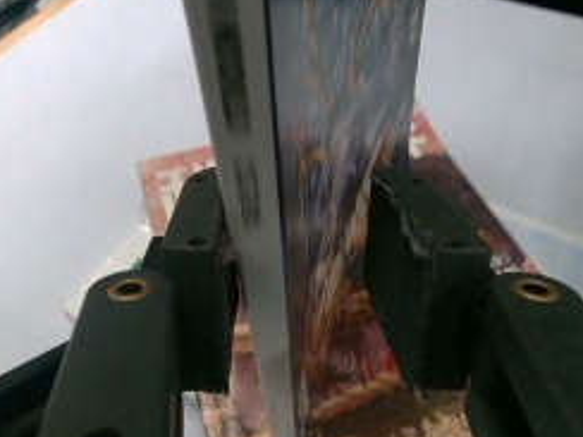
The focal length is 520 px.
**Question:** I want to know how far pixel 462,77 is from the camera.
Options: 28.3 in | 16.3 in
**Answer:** 16.3 in

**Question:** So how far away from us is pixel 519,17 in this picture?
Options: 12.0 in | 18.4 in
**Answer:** 18.4 in

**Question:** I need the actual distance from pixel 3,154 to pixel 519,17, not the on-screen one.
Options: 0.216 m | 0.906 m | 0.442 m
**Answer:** 0.442 m

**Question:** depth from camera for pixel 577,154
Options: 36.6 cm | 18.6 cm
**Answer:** 36.6 cm

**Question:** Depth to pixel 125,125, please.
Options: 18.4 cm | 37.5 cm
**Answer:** 37.5 cm

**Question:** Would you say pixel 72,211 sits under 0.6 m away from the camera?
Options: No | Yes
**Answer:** Yes

